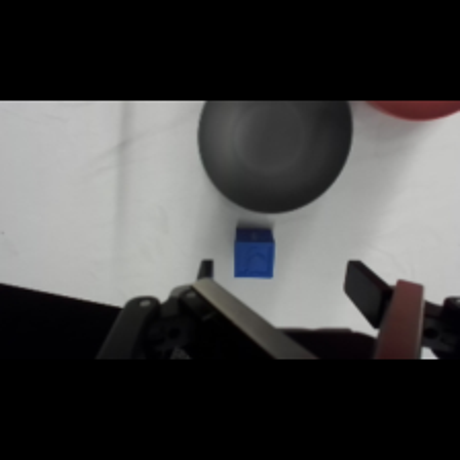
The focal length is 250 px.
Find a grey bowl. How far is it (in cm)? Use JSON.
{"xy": [276, 155], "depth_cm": 34.5}
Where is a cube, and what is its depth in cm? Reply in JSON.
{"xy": [253, 253], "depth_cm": 35.1}
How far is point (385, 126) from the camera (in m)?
0.330
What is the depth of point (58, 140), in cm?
35.6
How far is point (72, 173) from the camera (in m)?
0.371
